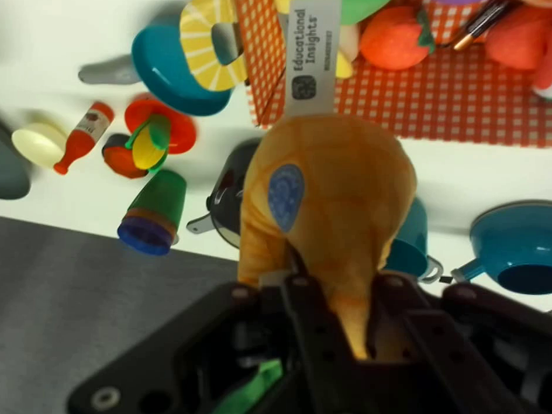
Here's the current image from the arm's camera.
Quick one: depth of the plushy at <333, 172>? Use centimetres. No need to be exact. Around 15 centimetres.
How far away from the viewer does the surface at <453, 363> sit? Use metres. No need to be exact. 0.09 metres from the camera.
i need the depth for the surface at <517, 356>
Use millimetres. Depth: 112 millimetres.
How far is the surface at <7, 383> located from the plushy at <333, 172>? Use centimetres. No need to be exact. roughly 125 centimetres
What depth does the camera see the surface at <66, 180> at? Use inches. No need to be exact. Roughly 29 inches from the viewpoint.
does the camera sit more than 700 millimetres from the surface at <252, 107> no
